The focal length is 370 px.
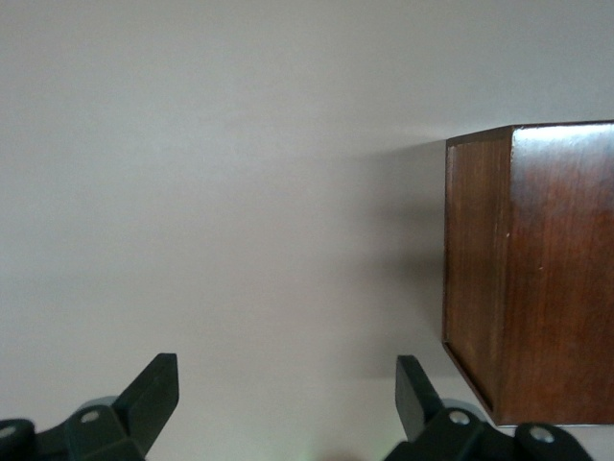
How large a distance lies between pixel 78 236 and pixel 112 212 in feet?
0.255

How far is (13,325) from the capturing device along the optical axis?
671 millimetres

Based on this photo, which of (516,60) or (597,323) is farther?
(516,60)

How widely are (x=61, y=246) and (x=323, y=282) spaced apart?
0.459 m

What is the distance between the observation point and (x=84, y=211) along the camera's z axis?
629mm

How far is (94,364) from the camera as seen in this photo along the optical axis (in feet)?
2.223

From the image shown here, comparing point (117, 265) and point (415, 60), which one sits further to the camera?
point (117, 265)

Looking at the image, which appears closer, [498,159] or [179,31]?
[498,159]

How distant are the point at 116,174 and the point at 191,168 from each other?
0.128m

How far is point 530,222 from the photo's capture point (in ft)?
1.278

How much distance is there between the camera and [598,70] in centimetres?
55.7

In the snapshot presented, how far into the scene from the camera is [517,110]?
0.571m

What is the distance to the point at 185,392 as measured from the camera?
2.230ft

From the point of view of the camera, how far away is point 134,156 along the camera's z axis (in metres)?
0.609

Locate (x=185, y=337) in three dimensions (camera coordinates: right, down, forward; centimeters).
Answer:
(-22.2, 18.3, 66.1)

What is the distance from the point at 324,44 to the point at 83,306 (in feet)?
1.987

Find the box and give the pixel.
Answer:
(528, 274)

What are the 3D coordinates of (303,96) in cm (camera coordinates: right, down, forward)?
(-1.0, -21.6, 58.1)
